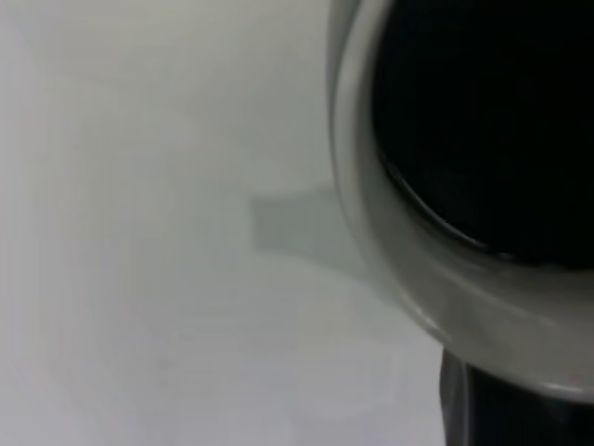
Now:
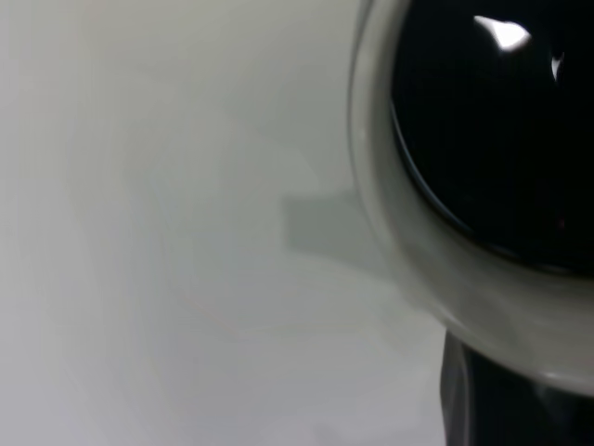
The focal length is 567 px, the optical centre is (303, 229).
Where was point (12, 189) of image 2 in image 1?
out of view
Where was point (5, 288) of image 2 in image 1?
out of view
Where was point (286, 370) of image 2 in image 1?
out of view
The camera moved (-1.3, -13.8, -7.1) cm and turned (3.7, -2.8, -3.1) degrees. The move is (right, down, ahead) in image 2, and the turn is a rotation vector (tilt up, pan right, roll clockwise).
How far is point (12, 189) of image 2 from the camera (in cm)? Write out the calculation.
Same point in image 1: out of view, so can't triangulate
Depth ≈ 22.6 cm
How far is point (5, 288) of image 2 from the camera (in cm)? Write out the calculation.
Same point in image 1: out of view, so can't triangulate
Depth ≈ 25.1 cm
